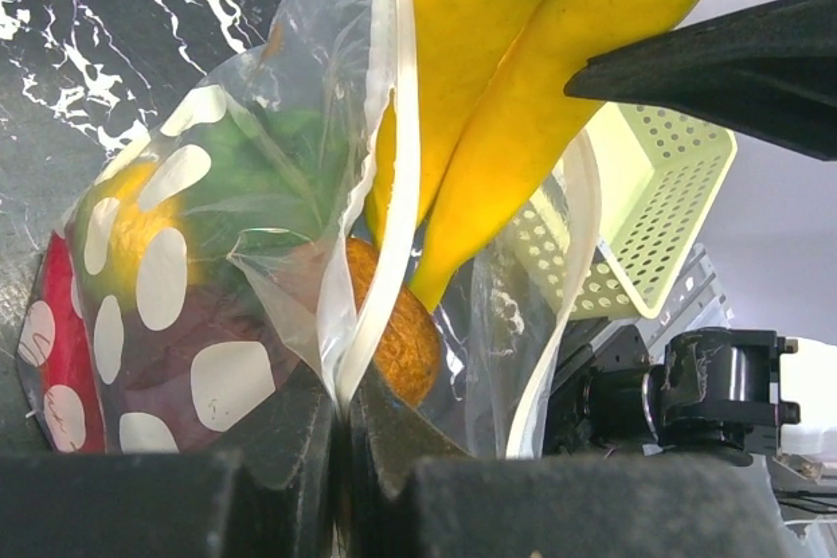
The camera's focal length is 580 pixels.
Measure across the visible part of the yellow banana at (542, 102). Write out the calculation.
Actual size: about 2.9 cm
Edge pixels: (499, 66), (577, 132)
Size in pixels = sqrt((577 - 499)^2 + (132 - 66)^2) = 102 px
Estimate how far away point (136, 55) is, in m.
0.333
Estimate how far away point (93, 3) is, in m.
0.326
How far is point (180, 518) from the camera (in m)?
0.032
